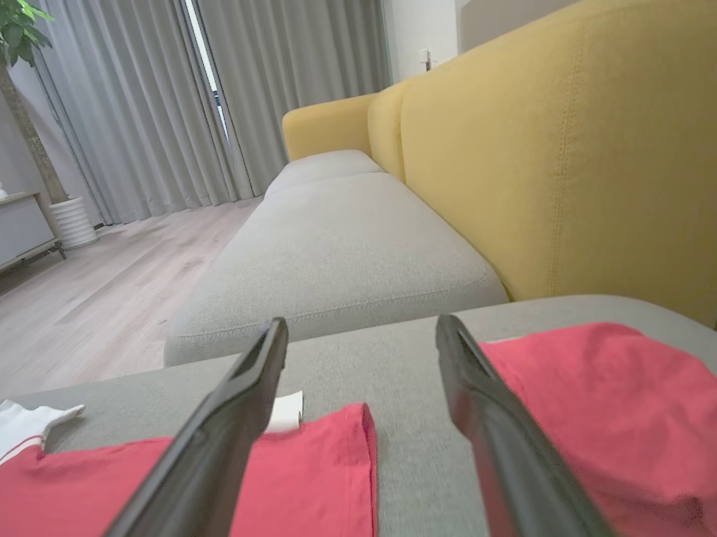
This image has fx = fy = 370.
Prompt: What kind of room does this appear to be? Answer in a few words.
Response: A living room

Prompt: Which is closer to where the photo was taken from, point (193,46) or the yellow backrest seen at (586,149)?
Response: the yellow backrest seen at (586,149)

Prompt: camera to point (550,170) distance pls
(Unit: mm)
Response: approx. 479 mm

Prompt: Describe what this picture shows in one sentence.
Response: Two dark gripper fingers reach over red and white cloth lying on a grey sofa seat with yellow backrests, with grey curtains and a potted plant in the background.

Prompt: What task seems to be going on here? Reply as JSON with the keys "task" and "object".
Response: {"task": "handling cloth, possibly to fold or pick it up", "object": "red and white fabric"}

